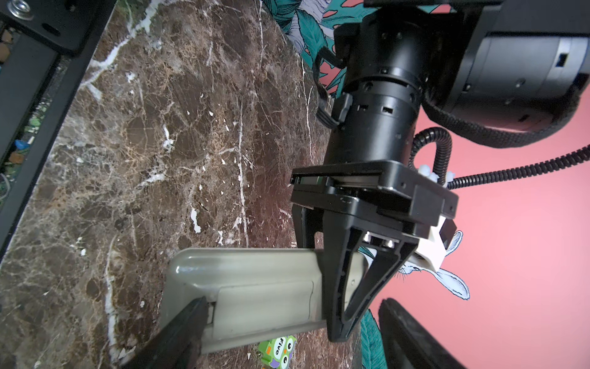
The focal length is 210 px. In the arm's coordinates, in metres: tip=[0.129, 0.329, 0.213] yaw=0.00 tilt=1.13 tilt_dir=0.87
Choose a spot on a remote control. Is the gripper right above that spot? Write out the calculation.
Remote control: at (255, 288)
Going straight down, the gripper lands at: (255, 304)
Error right in the image: about -0.002 m
Error up in the image: about 0.007 m
Image right, in the arm's axes = (cos(yaw), sin(yaw)) = (cos(0.00), sin(0.00)) = (1.000, 0.000)
Image up, in the arm's axes = (-sin(yaw), cos(yaw)) = (0.000, 1.000)
Move = error right * image right + error up * image up = -0.002 * (1.000, 0.000) + 0.007 * (0.000, 1.000) = (-0.002, 0.007) m
New position = tip + move = (0.129, 0.329) + (-0.002, 0.007) = (0.127, 0.336) m
Length of the move = sqrt((-0.002)^2 + 0.007^2) = 0.007 m
Lined up (within 0.02 m)? 0.007 < 0.02, so yes
